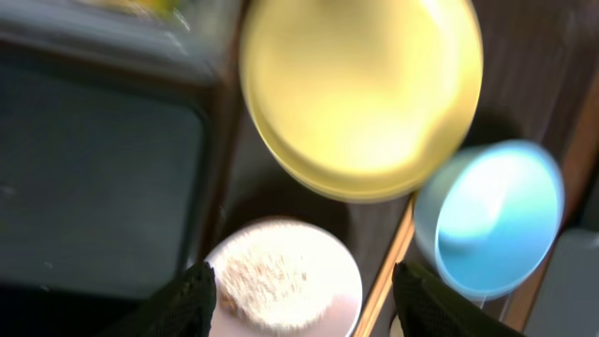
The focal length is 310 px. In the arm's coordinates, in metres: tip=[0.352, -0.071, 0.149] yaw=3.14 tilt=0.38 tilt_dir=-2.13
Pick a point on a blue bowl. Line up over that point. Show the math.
Blue bowl: pixel (489, 207)
Going straight down, the gripper lands at: (261, 185)
Error right in the image ≈ 0.209 m
Error up in the image ≈ -0.025 m
Image right, in the arm's axes = (cos(yaw), sin(yaw)) = (cos(3.14), sin(3.14)) = (-1.000, 0.002)
Image up, in the arm's axes = (-sin(yaw), cos(yaw)) = (-0.002, -1.000)
Move = error right × image right + error up × image up = 0.209 × (-1.000, 0.002) + (-0.025) × (-0.002, -1.000) = (-0.209, 0.025) m
New position = tip + move = (0.352, -0.071) + (-0.209, 0.025) = (0.143, -0.046) m
Distance to move = √((-0.209)² + 0.025²) = 0.210 m
Lined up to begin with (within 0.02 m)? 0.210 ≥ 0.02, so no
